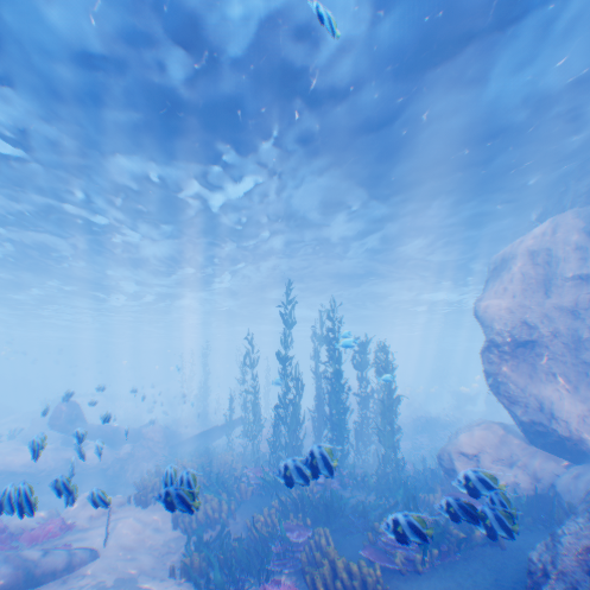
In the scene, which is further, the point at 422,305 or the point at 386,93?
the point at 422,305

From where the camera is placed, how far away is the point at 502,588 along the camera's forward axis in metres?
6.73

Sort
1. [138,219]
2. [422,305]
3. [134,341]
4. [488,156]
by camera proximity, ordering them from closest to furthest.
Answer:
1. [488,156]
2. [138,219]
3. [422,305]
4. [134,341]

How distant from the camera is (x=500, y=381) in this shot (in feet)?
40.7

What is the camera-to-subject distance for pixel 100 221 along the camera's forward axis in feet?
63.5

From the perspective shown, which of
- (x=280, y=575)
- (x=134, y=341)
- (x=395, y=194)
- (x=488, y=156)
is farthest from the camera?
(x=134, y=341)

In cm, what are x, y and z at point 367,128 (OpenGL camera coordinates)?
(233, 542, -1287)

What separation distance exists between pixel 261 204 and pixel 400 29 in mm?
9618

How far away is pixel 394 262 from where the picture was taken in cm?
2644

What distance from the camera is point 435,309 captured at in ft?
138

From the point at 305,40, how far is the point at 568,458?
1315cm

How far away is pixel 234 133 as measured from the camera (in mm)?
12909

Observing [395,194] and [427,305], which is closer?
[395,194]

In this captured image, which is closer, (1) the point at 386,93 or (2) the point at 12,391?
(1) the point at 386,93

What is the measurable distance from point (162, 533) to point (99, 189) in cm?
1367

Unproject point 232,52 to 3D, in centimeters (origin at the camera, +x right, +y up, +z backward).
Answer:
(-163, 614, -987)

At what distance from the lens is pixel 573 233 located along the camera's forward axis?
1410cm

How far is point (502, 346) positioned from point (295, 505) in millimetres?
8204

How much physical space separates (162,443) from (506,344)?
18320 mm

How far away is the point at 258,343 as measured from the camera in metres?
75.4

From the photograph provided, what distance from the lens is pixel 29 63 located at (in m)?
9.94

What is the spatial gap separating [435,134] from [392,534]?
12.2m

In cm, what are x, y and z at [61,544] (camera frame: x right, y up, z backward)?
(-658, -700, -1000)
